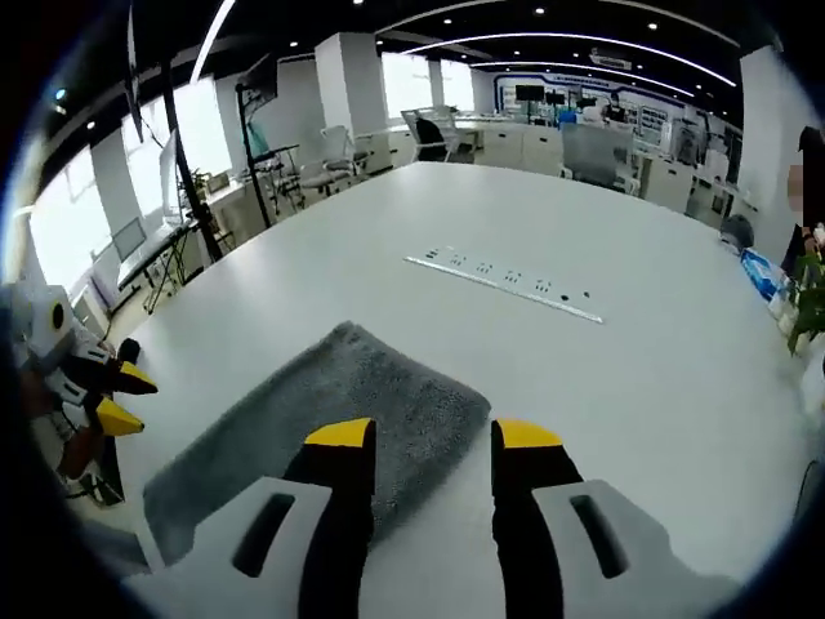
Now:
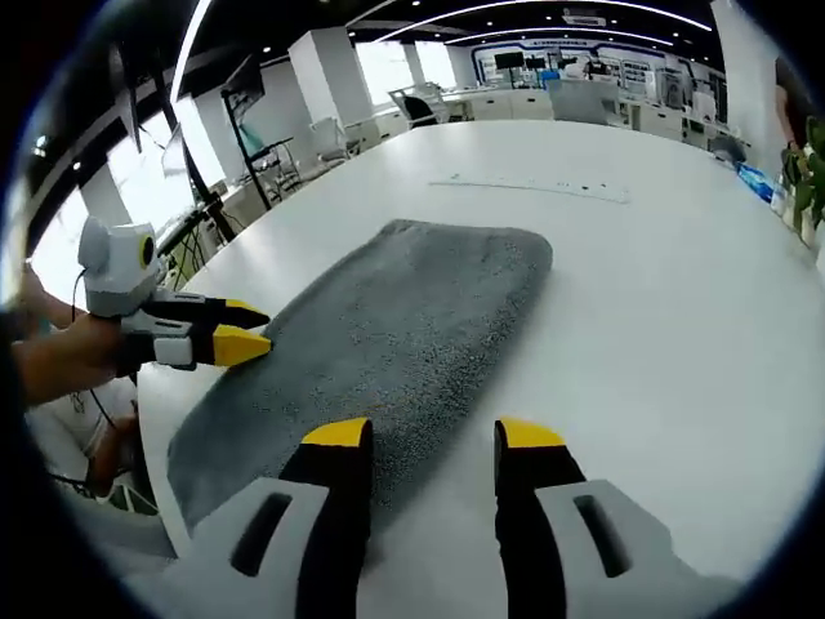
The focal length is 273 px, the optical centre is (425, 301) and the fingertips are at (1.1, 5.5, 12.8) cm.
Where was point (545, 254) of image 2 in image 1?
[481, 412]
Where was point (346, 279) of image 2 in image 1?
[291, 387]
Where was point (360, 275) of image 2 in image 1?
[305, 387]
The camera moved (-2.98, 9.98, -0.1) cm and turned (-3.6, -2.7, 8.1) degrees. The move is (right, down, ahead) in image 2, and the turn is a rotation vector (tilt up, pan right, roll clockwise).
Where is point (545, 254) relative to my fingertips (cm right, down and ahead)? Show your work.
In image 1: (481, 412)
Lens distortion: too large to triangulate
Depth ~ 18.7 cm
Right of the camera ~ 8.9 cm
Down from the camera ~ -3.5 cm
Offset = (right, down, depth) - fingertips = (8.9, -3.5, 18.7) - (1.1, 5.5, 12.8) = (7.8, -9.0, 5.9) cm
If I closed now, would that point be between the fingertips? no
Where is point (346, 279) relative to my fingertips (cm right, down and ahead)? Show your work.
In image 1: (291, 387)
Lens distortion: too large to triangulate
Depth ~ 21.5 cm
Right of the camera ~ -6.5 cm
Down from the camera ~ -1.8 cm
Offset = (right, down, depth) - fingertips = (-6.5, -1.8, 21.5) - (1.1, 5.5, 12.8) = (-7.6, -7.3, 8.7) cm
If I closed now, would that point be between the fingertips? no
